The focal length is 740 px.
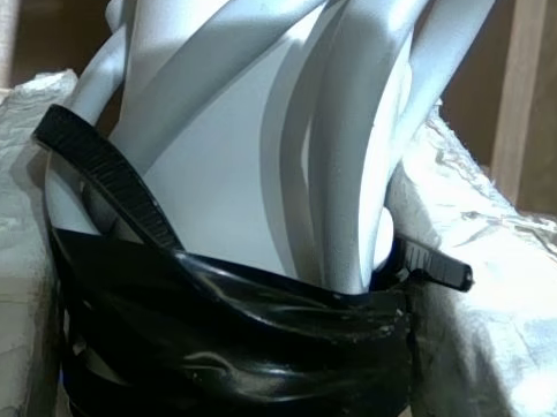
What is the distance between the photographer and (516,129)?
16.71 inches

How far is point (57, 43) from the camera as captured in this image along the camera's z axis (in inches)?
17.29

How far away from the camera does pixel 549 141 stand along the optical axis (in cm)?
56.9

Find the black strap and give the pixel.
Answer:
[226,346]

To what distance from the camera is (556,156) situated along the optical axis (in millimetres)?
560

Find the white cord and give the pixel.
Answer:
(409,70)
